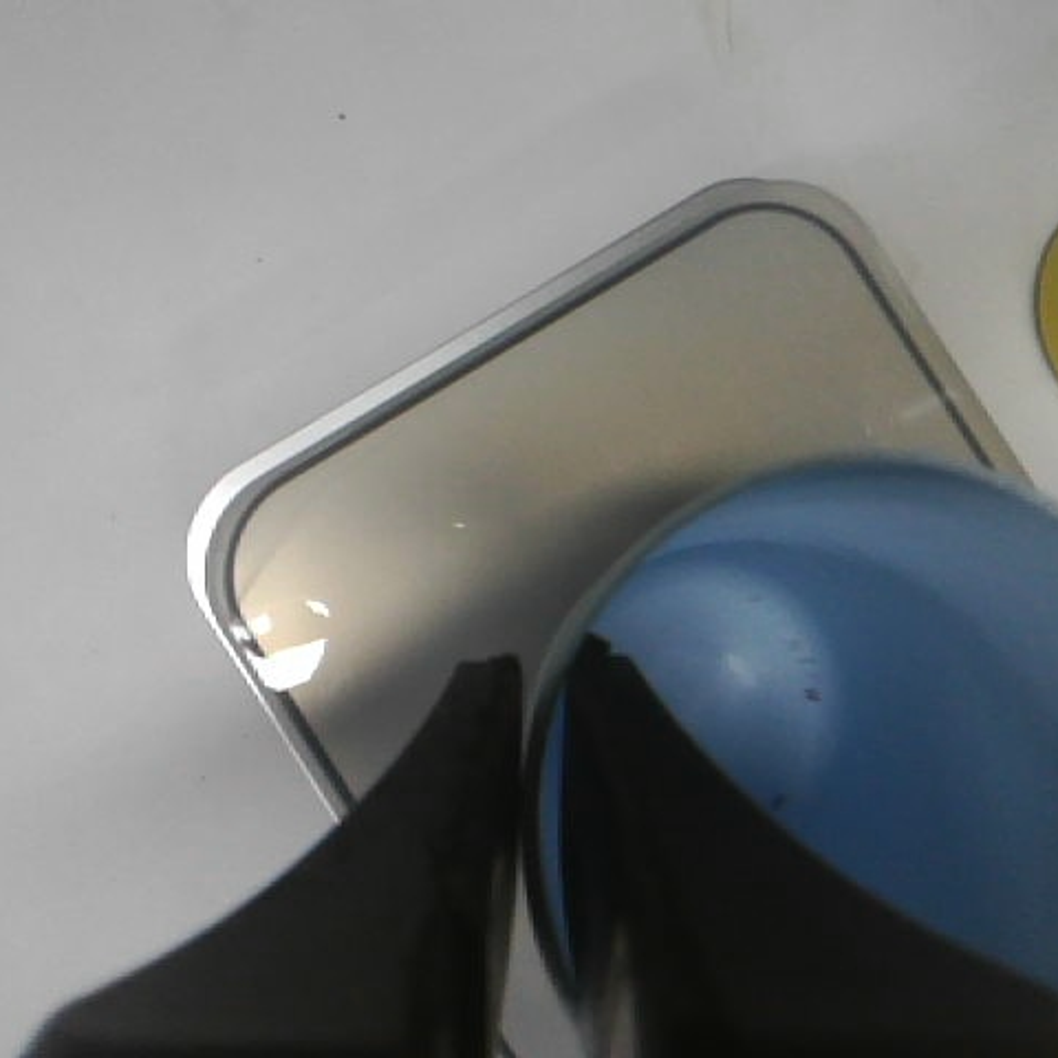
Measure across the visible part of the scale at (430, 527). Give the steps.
Physical size ≈ 14.0 cm
Edge pixels: (228, 648), (915, 307)
Size in the image = √((915 - 228)² + (648 - 307)²) = 767 px
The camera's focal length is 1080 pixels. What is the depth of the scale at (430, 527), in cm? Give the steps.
Depth = focal length × physical size / size in the image = 1080 × 14.0 / 767 = 19.7 cm
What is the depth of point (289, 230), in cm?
22.7
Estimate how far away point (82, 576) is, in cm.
21.8
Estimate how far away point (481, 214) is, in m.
0.23
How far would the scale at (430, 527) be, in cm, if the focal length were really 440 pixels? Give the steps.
Depth = focal length × physical size / size in the image = 440 × 14.0 / 767 = 8.0 cm
